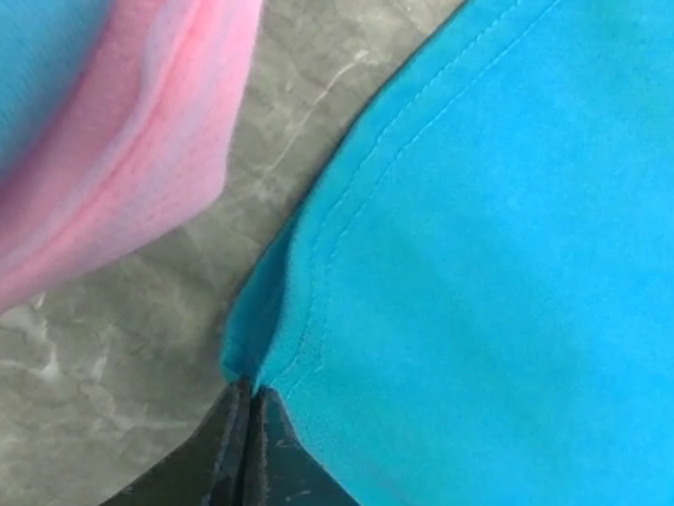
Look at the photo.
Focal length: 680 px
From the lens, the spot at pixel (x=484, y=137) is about 7.8 inches away.
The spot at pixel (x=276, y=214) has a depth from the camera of 7.0 inches.
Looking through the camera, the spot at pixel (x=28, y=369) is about 6.4 inches away.
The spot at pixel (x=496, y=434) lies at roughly 8.7 inches from the camera.
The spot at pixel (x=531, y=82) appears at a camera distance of 7.8 inches.
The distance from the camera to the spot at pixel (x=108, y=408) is 6.8 inches.
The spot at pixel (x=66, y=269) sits 2.5 inches from the camera.
